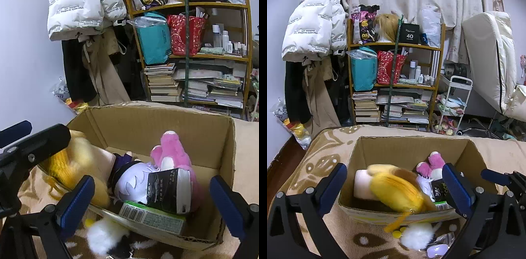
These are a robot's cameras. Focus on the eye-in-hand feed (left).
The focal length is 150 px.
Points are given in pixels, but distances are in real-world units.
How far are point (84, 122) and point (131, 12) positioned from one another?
0.815 m

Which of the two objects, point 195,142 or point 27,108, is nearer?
point 195,142

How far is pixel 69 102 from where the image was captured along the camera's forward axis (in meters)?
1.031

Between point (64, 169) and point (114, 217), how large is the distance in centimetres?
6.6

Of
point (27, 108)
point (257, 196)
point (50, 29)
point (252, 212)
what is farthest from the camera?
point (27, 108)

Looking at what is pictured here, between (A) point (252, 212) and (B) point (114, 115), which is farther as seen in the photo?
(B) point (114, 115)

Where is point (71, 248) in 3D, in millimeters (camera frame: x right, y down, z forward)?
(-107, 196, 182)

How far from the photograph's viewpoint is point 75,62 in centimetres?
84.6

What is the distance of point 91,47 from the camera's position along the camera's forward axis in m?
0.833

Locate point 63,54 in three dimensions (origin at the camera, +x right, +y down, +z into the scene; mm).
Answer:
(-452, -492, 842)

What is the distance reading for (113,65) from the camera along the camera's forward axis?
934 mm

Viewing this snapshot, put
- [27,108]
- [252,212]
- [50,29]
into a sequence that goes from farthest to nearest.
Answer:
[27,108] → [50,29] → [252,212]

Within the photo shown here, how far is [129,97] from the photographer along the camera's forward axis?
113.5 cm

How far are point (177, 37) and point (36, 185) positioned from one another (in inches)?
36.48

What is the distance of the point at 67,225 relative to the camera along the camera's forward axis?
6.5cm

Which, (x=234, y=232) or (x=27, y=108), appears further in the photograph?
(x=27, y=108)

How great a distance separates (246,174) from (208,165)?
0.076 metres

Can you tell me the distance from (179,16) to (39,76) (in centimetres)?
99.7

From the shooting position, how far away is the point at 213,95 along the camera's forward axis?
2.803 ft

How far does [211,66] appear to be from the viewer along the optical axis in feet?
2.568

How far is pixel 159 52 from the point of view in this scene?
2.606 ft

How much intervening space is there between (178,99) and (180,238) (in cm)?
98.1

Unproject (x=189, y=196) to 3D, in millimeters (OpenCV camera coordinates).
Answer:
(59, 67, 131)
